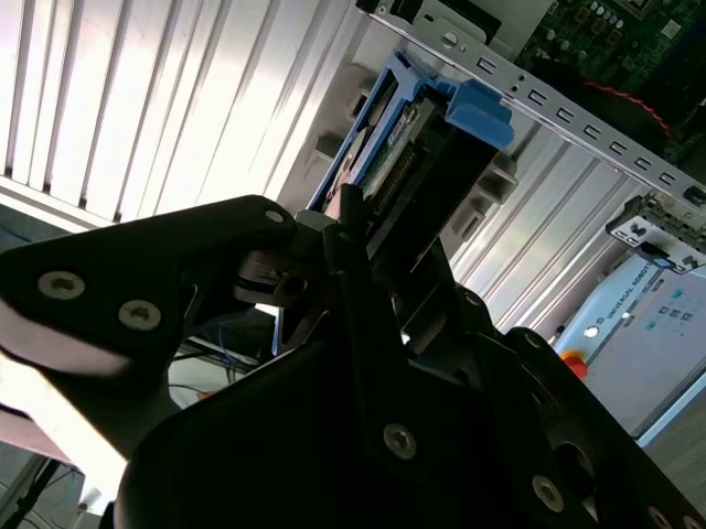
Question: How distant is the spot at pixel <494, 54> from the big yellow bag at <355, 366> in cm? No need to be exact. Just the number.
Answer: big yellow bag not found

